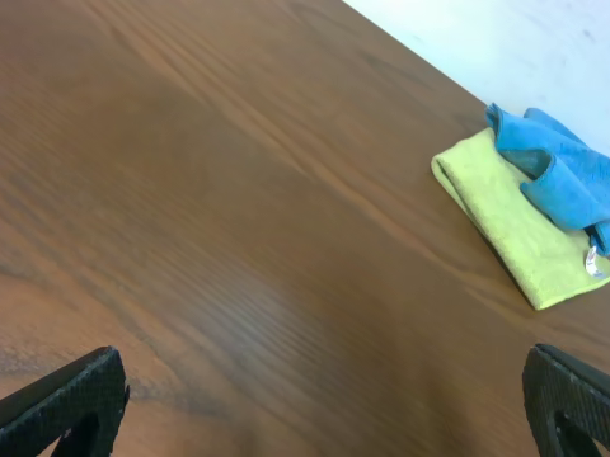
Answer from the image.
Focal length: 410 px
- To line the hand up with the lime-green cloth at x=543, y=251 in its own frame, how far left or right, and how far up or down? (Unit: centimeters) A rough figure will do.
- In the end effector's frame, pointing the fingers straight at the lime-green cloth at x=543, y=251 calls for a shift of 21 centimeters right and 11 centimeters down.
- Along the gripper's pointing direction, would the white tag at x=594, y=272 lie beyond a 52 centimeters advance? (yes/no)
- No
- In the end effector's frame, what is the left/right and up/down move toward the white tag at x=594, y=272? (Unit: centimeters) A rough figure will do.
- The sideways and vertical offset from the gripper's axis to the white tag at x=594, y=272 is 28 centimeters right and 14 centimeters down.
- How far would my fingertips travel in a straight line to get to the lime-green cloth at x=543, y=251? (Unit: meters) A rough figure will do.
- Looks like 0.36 meters.
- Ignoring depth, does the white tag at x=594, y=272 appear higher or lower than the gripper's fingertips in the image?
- The white tag at x=594, y=272 is higher in the image.
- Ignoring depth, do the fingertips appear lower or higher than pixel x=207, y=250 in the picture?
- In the picture, the fingertips appear lower than pixel x=207, y=250.
